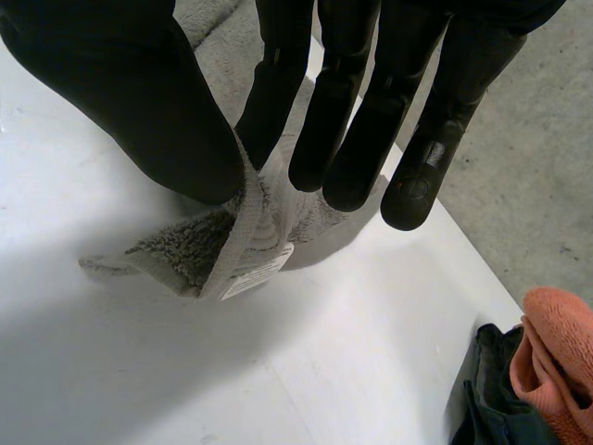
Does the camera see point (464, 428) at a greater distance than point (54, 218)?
Yes.
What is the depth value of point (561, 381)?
Around 9.0 inches.
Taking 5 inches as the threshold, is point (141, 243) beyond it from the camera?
Yes.
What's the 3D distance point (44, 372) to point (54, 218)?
Estimated: 2.6 inches.
